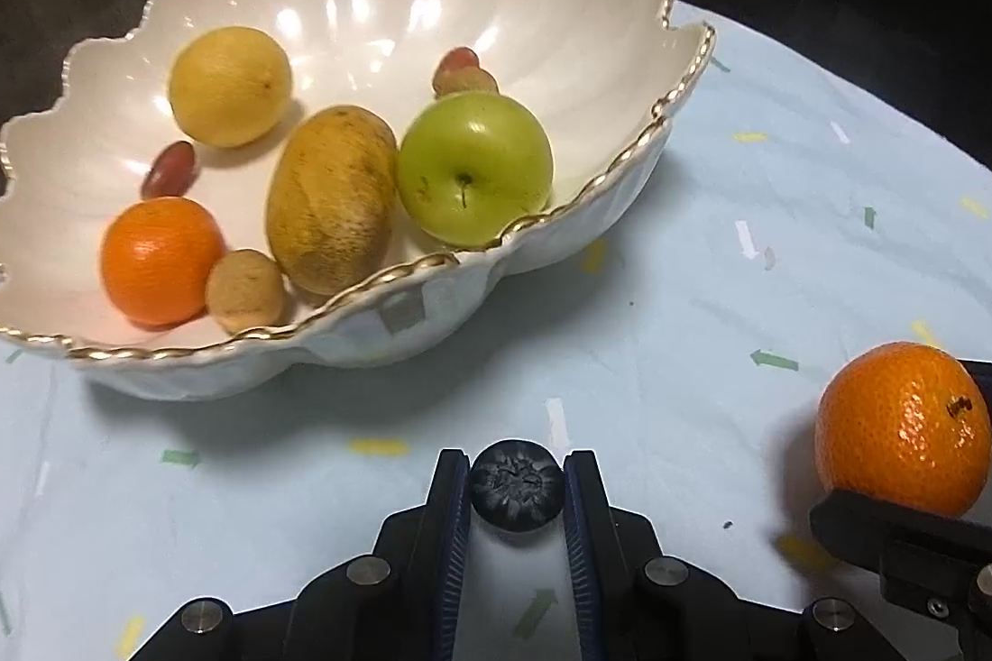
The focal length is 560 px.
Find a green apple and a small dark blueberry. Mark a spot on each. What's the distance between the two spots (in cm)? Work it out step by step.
Green apple: pixel (475, 167), depth ≈ 15.0 cm
Small dark blueberry: pixel (517, 491), depth ≈ 11.4 cm
Difference across the image ≈ 8.0 cm
Depth difference = 15.0 - 11.4 = 3.6 cm
Total distance = √(difference across the image² + depth difference²) = √(8.0² + 3.6²) = 8.8 cm
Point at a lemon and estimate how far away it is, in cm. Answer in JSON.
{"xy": [231, 87], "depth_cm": 18.3}
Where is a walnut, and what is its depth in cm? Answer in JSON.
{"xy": [246, 291], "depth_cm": 14.7}
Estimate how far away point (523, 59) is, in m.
0.235
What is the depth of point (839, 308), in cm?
16.7
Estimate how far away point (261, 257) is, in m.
0.152
